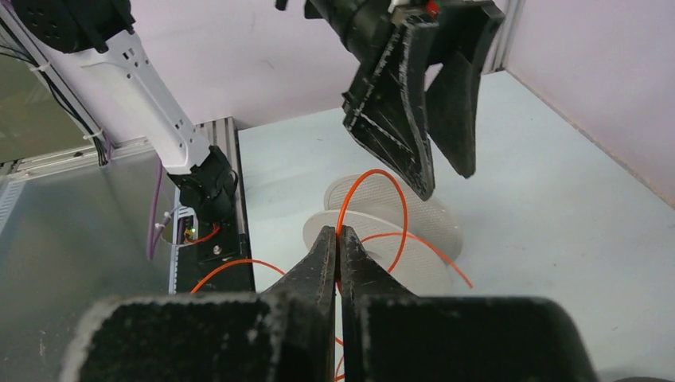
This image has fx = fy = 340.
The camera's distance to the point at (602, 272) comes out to 507 mm.
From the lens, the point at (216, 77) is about 774 mm away.
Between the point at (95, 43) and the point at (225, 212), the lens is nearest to the point at (95, 43).
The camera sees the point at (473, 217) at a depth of 593 mm.
